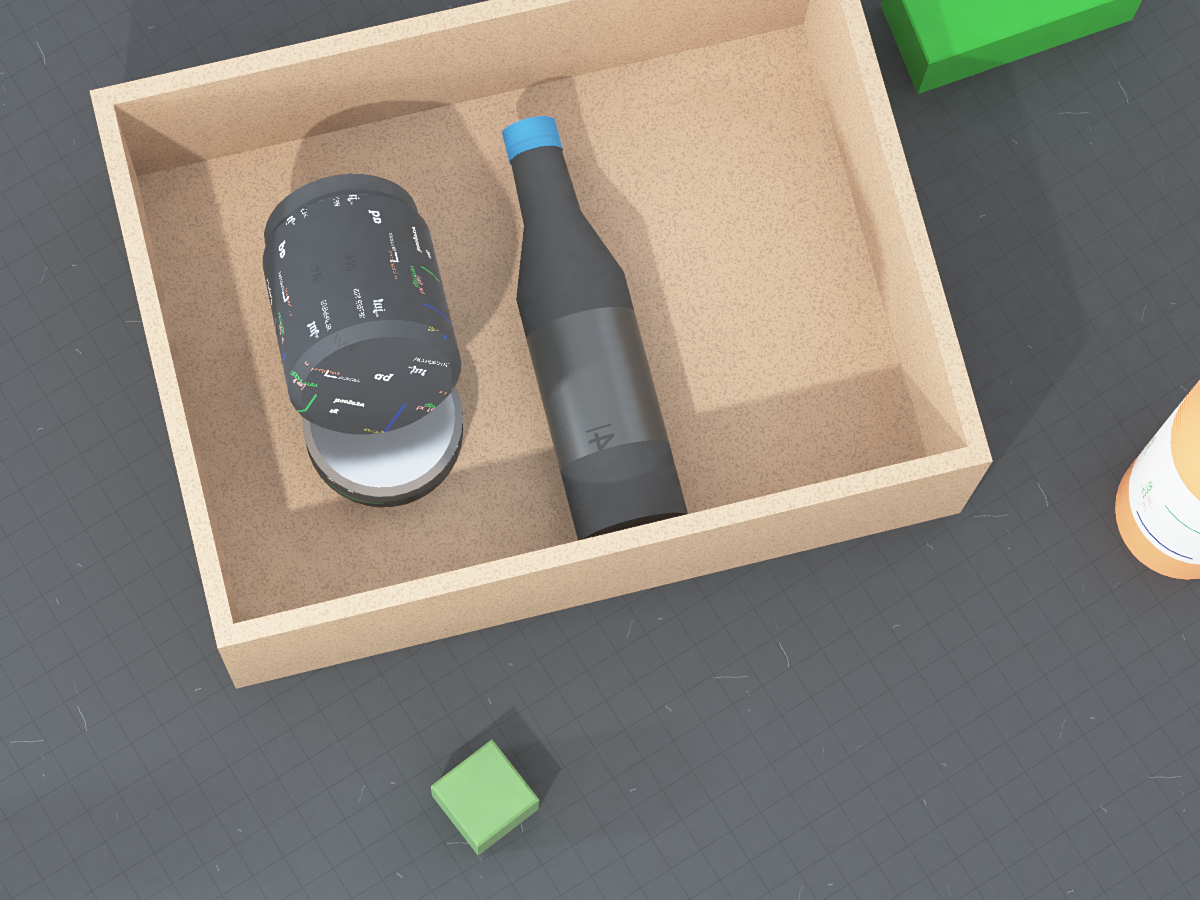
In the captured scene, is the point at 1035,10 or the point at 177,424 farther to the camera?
the point at 1035,10

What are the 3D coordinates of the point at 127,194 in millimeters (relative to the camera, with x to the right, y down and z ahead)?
(-241, -131, 1695)

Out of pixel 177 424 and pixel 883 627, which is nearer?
pixel 177 424

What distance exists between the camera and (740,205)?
5.993ft

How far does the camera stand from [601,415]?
5.689ft

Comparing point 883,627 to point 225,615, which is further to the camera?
point 883,627

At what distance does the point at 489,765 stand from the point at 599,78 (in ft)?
1.30

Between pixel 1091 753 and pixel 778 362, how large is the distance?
0.27 m

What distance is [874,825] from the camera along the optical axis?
175.1 cm

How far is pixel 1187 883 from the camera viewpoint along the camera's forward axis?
1749 mm

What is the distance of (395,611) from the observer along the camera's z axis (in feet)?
5.46

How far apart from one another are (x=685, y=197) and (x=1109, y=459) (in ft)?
0.89

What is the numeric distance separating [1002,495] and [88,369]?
0.50 metres

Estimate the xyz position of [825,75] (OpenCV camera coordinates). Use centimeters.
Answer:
(12.4, -20.6, 182.4)

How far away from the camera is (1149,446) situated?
171.8 cm

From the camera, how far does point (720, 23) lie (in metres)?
1.82

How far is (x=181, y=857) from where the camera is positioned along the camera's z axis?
1735mm

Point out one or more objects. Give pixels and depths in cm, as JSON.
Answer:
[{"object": "jar", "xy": [358, 305], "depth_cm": 166.6}, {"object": "block", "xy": [485, 797], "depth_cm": 170.8}]
